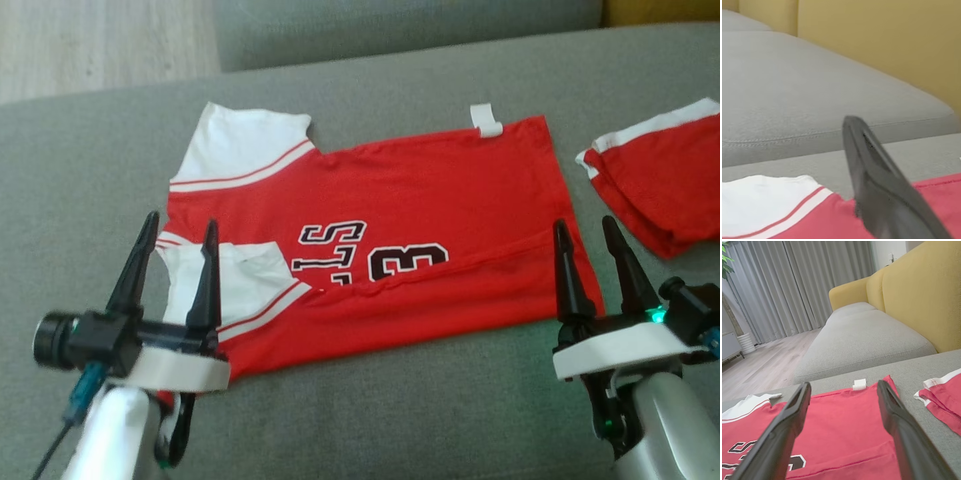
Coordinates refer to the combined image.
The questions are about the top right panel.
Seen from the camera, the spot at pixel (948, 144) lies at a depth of 52.9 centimetres.
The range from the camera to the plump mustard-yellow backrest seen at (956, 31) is 83.7 centimetres.
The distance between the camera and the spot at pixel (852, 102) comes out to 71.1 centimetres.
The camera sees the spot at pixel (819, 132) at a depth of 61.7 centimetres.
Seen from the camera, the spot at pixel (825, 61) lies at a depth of 100.5 centimetres.
